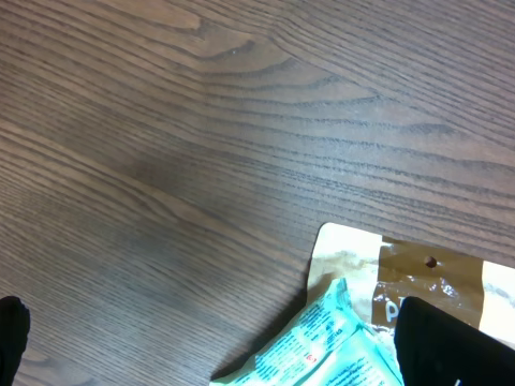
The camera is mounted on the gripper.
Q: Identify whether the beige packet at (x=487, y=293) is left or right of the gripper in the image.
A: Right
Q: What advance is still needed to bring the fingertips level with the teal packet at (x=325, y=352)? In metres, please.
A: 0.085m
Q: tcp to the beige packet at (x=487, y=293) along the approach axis, how far
In metres, please.
A: 0.113m
Q: sideways move needed to align with the teal packet at (x=325, y=352)? In metres, please.
A: Right by 0.078m
Q: What's the end-effector-frame vertical offset between the gripper's line and the teal packet at (x=325, y=352)? In metres, please.
A: Down by 0.117m
